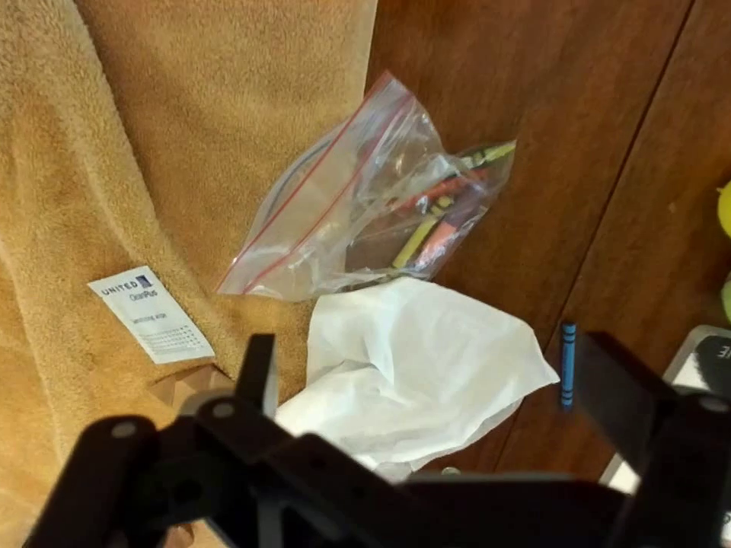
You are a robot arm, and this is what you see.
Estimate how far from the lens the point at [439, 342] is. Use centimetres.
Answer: approximately 39.6 cm
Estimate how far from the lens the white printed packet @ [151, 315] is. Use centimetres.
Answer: approximately 37.1 cm
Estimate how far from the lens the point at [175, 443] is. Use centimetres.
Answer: approximately 11.0 cm
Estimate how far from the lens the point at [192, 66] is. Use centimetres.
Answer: approximately 31.4 cm
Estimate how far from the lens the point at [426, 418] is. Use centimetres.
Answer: approximately 42.6 cm
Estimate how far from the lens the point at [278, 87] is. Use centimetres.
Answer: approximately 32.3 cm
